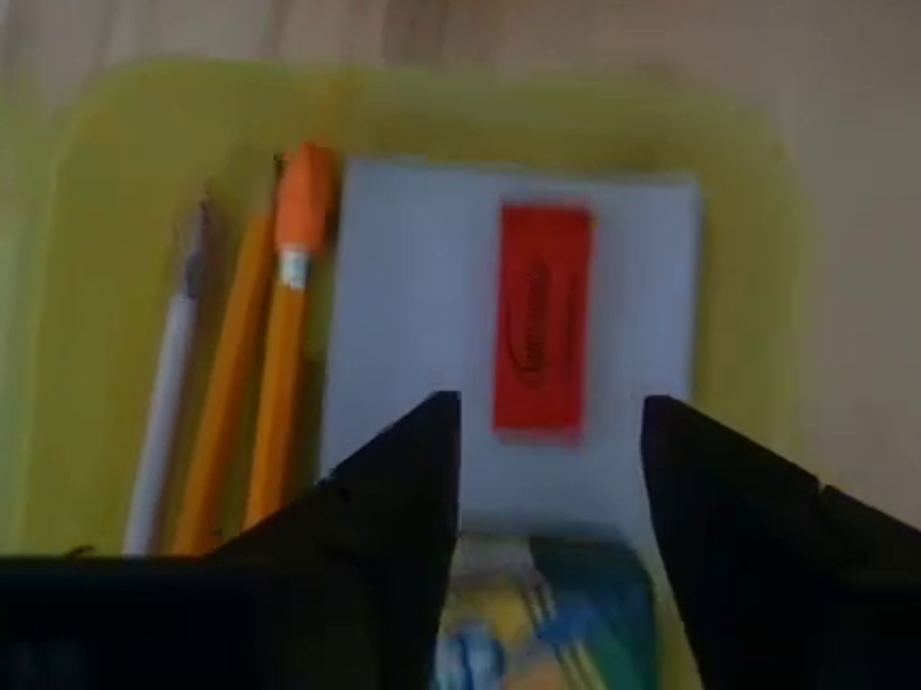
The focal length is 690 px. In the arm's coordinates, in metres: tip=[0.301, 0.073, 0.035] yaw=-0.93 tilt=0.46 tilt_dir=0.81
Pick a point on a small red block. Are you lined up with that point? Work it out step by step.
Small red block: at (541, 321)
Going straight down, the gripper lands at: (564, 420)
Gap right in the picture ≈ -0.004 m
Gap up in the picture ≈ 0.021 m
Picture right, in the arm's axes = (cos(yaw), sin(yaw)) = (cos(-0.93), sin(-0.93)) = (0.598, -0.802)
Picture up, in the arm's axes = (-sin(yaw), cos(yaw)) = (0.802, 0.598)
Move = gap right * picture right + gap up * picture up = -0.004 * (0.598, -0.802) + 0.021 * (0.802, 0.598) = (0.014, 0.016) m
Target = tip + move = (0.301, 0.073) + (0.014, 0.016) = (0.315, 0.089) m
Length of the move = sqrt(0.014^2 + 0.016^2) = 0.021 m
Lined up (within 0.02 m)? 0.021 >= 0.02, so no
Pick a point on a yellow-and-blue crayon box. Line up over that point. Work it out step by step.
Yellow-and-blue crayon box: at (539, 594)
Going straight down, the gripper lands at: (564, 420)
Gap right in the picture ≈ -0.005 m
Gap up in the picture ≈ -0.032 m
Picture right, in the arm's axes = (cos(yaw), sin(yaw)) = (cos(-0.93), sin(-0.93)) = (0.598, -0.802)
Picture up, in the arm's axes = (-sin(yaw), cos(yaw)) = (0.802, 0.598)
Move = gap right * picture right + gap up * picture up = -0.005 * (0.598, -0.802) + (-0.032) * (0.802, 0.598) = (-0.029, -0.015) m
Target = tip + move = (0.301, 0.073) + (-0.029, -0.015) = (0.272, 0.058) m
Length of the move = sqrt((-0.029)^2 + (-0.015)^2) = 0.033 m
Lined up already (within 0.02 m)? 0.033 >= 0.02, so no
